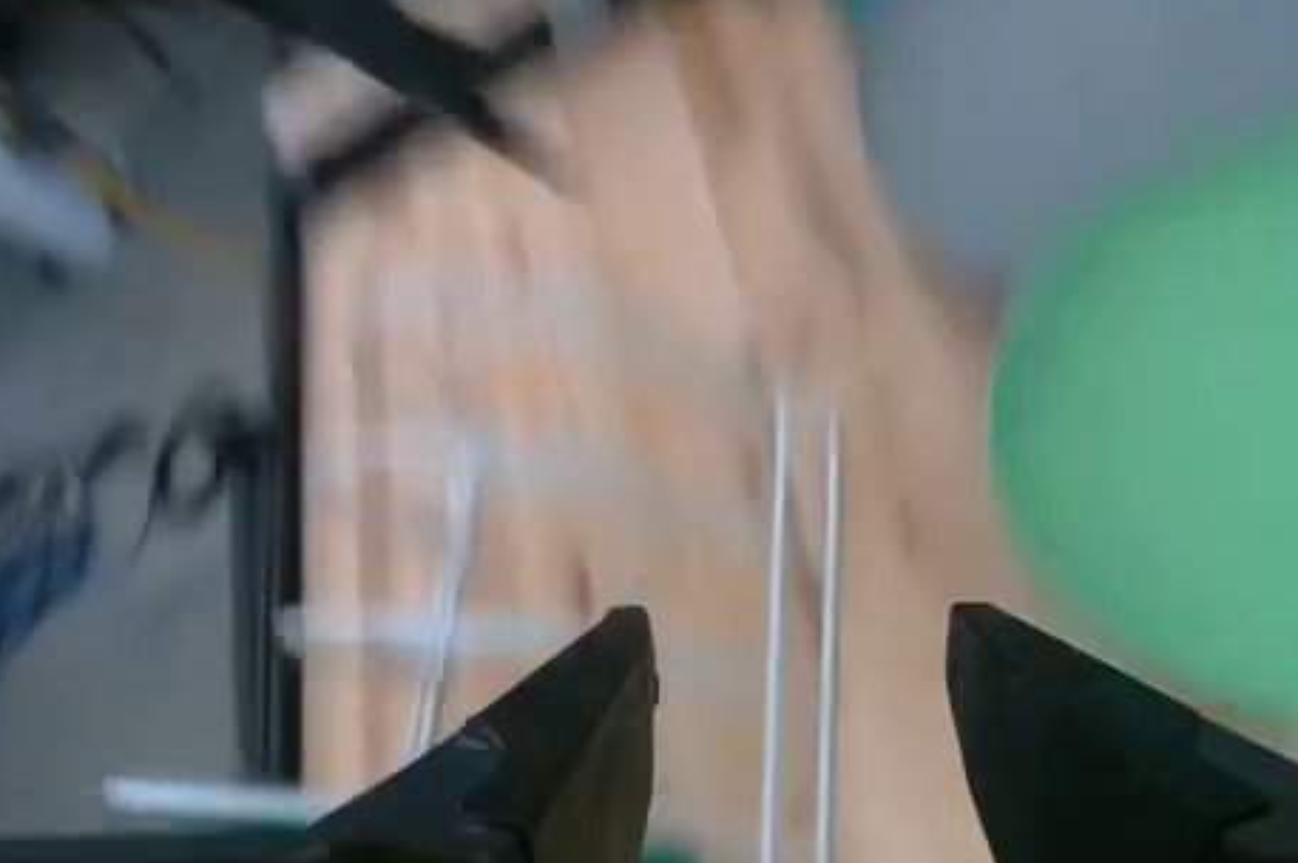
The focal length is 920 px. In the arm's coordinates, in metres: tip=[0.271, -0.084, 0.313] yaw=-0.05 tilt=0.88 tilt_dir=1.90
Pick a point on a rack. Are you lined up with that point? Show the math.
Rack: at (802, 691)
Where the gripper would land if lowered vertically: (1078, 858)
Offset right in the picture ≈ -0.116 m
Offset up in the picture ≈ 0.081 m
Picture right, in the arm's axes = (cos(yaw), sin(yaw)) = (cos(-0.05), sin(-0.05)) = (0.999, -0.050)
Picture up, in the arm's axes = (-sin(yaw), cos(yaw)) = (0.050, 0.999)
Move = offset right × picture right + offset up × picture up = -0.116 × (0.999, -0.050) + 0.081 × (0.050, 0.999) = (-0.112, 0.087) m
Goal = tip + move = (0.271, -0.084) + (-0.112, 0.087) = (0.159, 0.003) m
Length of the move = √((-0.112)² + 0.087²) = 0.142 m
Lined up (within 0.02 m)? 0.142 ≥ 0.02, so no
